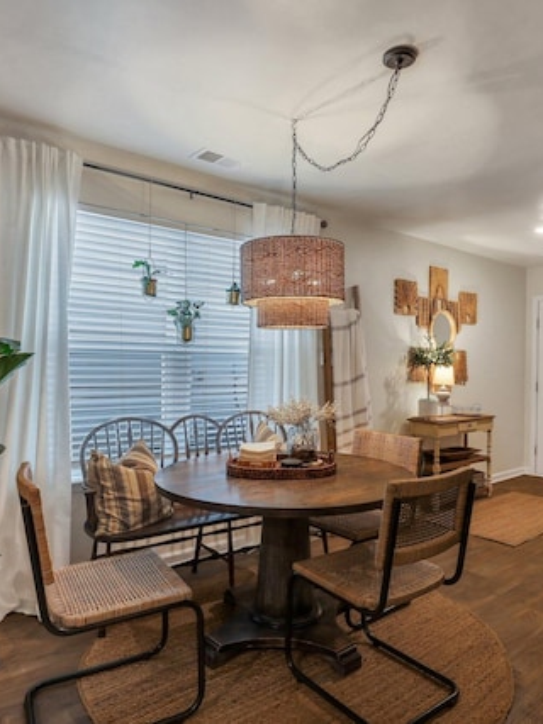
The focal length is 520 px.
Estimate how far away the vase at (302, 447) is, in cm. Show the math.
Edges: (303, 428), (304, 462)
Actual size: about 17.2 cm
Size in the image = sqrt((304 - 303)^2 + (462 - 428)^2) = 34 px
Depth = focal length * actual size / size in the image = 520 * 17.2 / 34 = 263.1 cm
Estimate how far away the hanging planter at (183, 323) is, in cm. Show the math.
Edges: (185, 298), (185, 343)
Actual size: about 28.6 cm
Size in the image = 343 - 298 = 45 px
Depth = focal length * actual size / size in the image = 520 * 28.6 / 45 = 330.5 cm
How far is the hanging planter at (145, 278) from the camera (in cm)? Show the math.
Edges: (141, 258), (155, 298)
Actual size: about 25.0 cm
Size in the image = sqrt((155 - 141)^2 + (298 - 258)^2) = 42 px
Depth = focal length * actual size / size in the image = 520 * 25.0 / 42 = 309.5 cm
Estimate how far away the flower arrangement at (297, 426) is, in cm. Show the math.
Edges: (266, 416), (336, 416)
Actual size: about 34.2 cm
Size in the image = 336 - 266 = 70 px
Depth = focal length * actual size / size in the image = 520 * 34.2 / 70 = 254.1 cm
